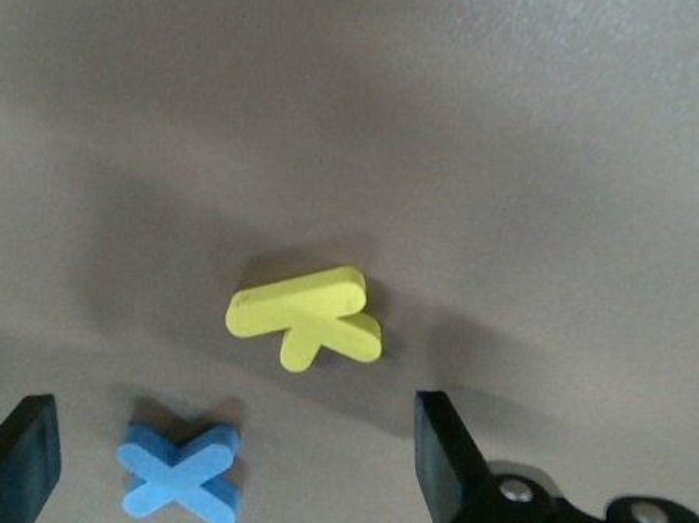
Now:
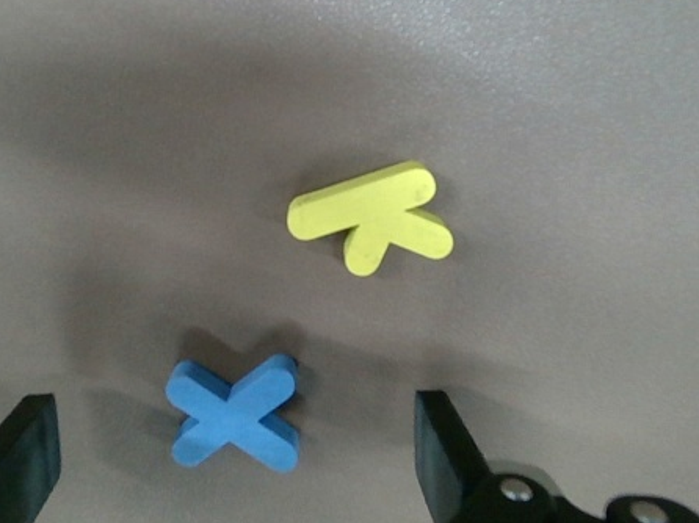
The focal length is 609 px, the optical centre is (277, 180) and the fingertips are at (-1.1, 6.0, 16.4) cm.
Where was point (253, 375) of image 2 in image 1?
[196, 446]
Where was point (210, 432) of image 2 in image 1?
[156, 492]
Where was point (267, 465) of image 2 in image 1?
[208, 521]
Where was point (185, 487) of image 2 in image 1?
out of view
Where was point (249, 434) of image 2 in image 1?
[192, 495]
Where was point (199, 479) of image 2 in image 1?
out of view
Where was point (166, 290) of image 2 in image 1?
[122, 361]
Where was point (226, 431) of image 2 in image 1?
[171, 491]
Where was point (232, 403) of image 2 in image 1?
[176, 469]
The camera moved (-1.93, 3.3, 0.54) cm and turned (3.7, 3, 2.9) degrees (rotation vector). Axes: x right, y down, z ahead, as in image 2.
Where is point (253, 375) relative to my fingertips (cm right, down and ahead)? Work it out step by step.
Match in image 1: (196, 446)
Lens distortion: small
Corrected for the turn = (196, 446) rotated by (-3.7, -3, -2.9) degrees = (175, 501)
Parallax in y = 501 - 375 = 126 px
Pixels from centre = 501 - 180 = 321 px
Depth = (focal length * move down - pixels from centre * move ahead) / parallax = (609 * 3.3 - 321 * 0.54) / 126 = (2009.7 - 173.34) / 126 = 1836.36 / 126 = 14.6 cm
Right of the camera = (x - centre x) * depth / focal length = (253 - 277) * 14.6 / 609 = -0.6 cm
Down from the camera = (y - centre y) * depth / focal length = (375 - 180) * 14.6 / 609 = 4.7 cm
Offset = (right, down, depth) - fingertips = (-0.6, 4.7, 14.6) - (-1.1, 6.0, 16.4) = (0.5, -1.3, -1.8) cm
Is that point where the fingertips would close? maybe
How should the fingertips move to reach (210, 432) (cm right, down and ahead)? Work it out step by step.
Match in image 1: (156, 492)
Lens distortion: small
Corrected for the turn = (156, 492) rotated by (-3.7, -3, -2.9) degrees = (135, 554)
Parallax in y = 554 - 432 = 122 px
Pixels from centre = 554 - 180 = 374 px
Depth = (focal length * move down - pixels from centre * move ahead) / parallax = (609 * 3.3 - 374 * 0.54) / 122 = (2009.7 - 201.96) / 122 = 1807.74 / 122 = 14.8 cm
Right of the camera = (x - centre x) * depth / focal length = (210 - 277) * 14.8 / 609 = -1.6 cm
Down from the camera = (y - centre y) * depth / focal length = (432 - 180) * 14.8 / 609 = 6.1 cm
Offset = (right, down, depth) - fingertips = (-1.6, 6.1, 14.8) - (-1.1, 6.0, 16.4) = (-0.5, 0.1, -1.6) cm
Is that point where the fingertips would close? yes
